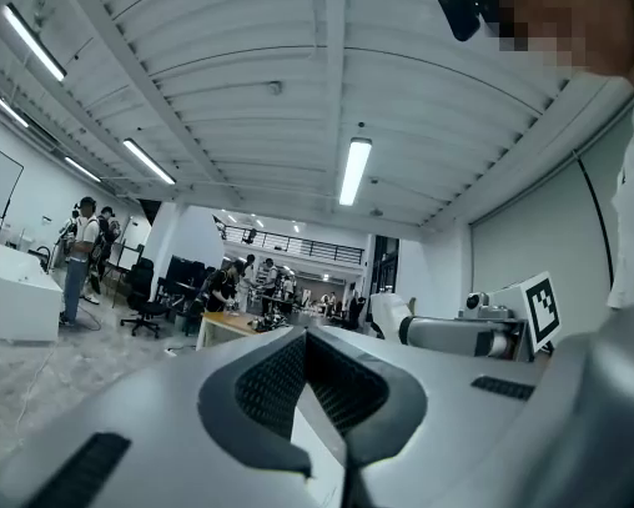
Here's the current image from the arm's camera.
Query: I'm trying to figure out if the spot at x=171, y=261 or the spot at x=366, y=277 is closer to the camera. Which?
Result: the spot at x=171, y=261
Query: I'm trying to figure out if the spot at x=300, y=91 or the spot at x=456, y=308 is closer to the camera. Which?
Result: the spot at x=300, y=91
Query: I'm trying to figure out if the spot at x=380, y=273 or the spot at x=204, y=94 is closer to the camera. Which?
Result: the spot at x=204, y=94
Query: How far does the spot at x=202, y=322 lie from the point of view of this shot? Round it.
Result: 2.0 m
